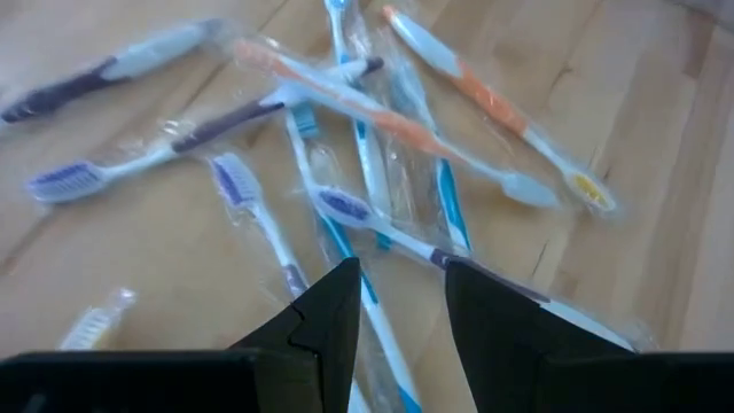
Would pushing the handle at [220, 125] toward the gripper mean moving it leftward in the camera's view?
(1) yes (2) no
2
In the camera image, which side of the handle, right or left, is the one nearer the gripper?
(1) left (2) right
2
